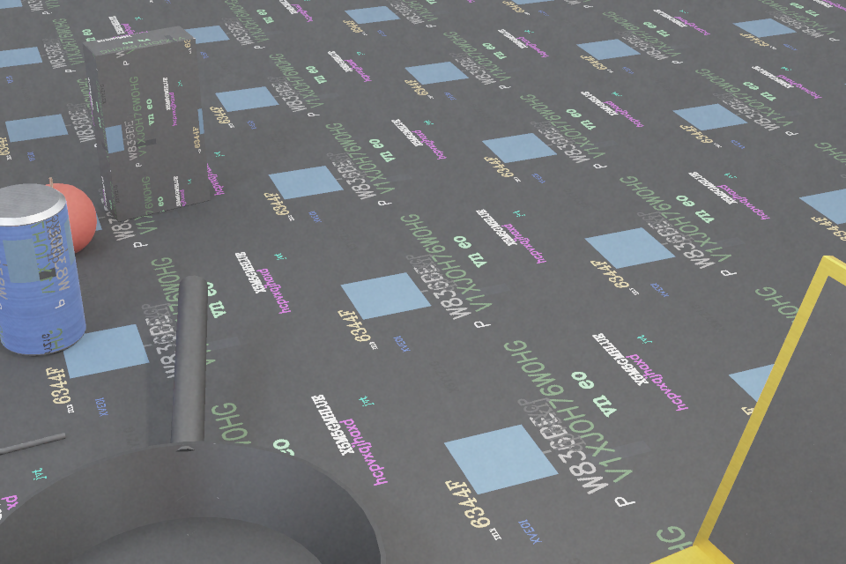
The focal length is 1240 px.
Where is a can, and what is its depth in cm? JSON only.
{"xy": [38, 272], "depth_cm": 93.1}
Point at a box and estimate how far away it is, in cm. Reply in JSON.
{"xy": [147, 121], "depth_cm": 113.5}
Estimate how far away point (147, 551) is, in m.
0.776
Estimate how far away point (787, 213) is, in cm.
118.7
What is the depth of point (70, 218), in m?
1.075
